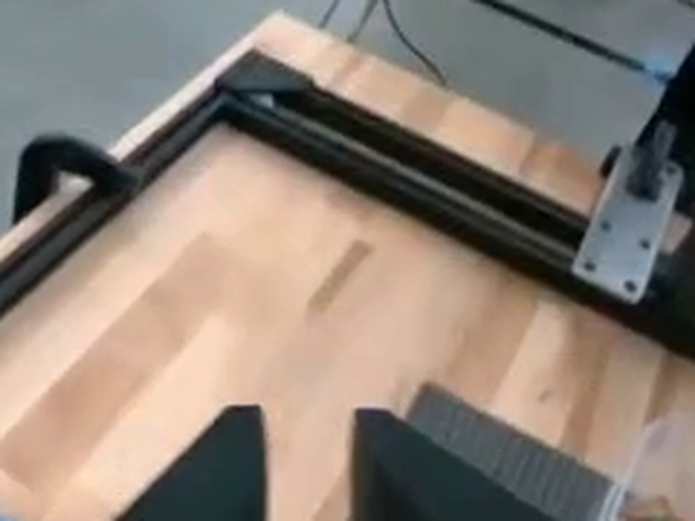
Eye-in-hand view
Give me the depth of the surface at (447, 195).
71 cm
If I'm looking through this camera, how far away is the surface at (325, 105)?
74 cm
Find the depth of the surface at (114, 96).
206 cm
